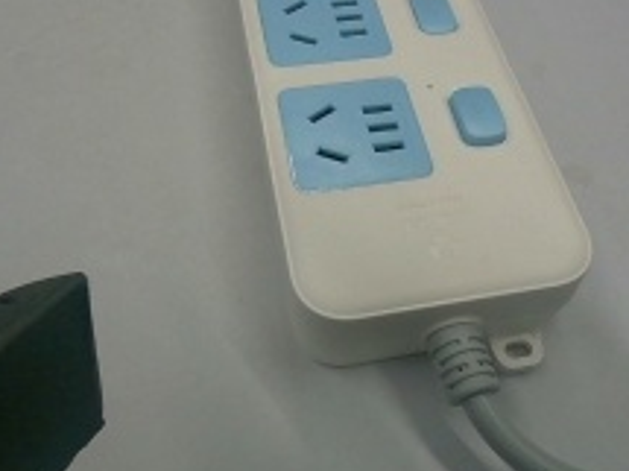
the point at 443,411 depth (from camera) ... 5.9 inches
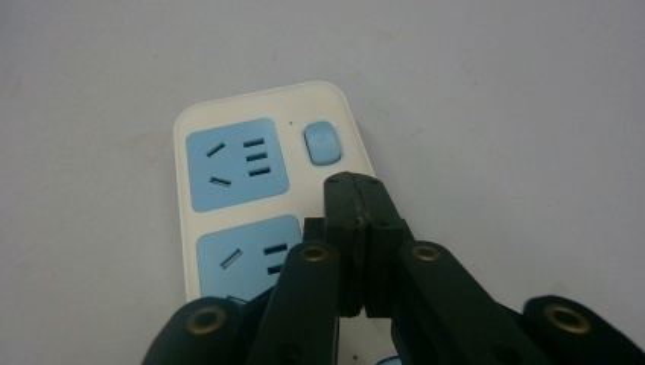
the point at 256,238 depth (from camera) ... 4.3 inches
